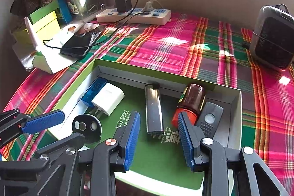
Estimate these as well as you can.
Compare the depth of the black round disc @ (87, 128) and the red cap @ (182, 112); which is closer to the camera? The red cap
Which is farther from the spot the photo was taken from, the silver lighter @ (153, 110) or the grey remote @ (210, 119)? The silver lighter
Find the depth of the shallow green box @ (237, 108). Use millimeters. About 153 millimetres
